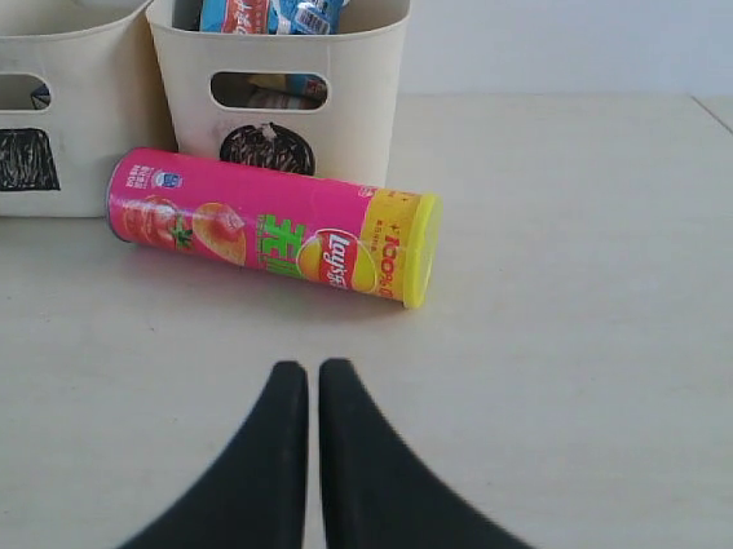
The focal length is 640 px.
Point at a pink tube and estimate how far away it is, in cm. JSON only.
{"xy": [270, 225], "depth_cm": 38.4}
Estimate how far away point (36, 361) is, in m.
0.37
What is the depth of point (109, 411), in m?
0.34
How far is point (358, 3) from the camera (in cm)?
59.2
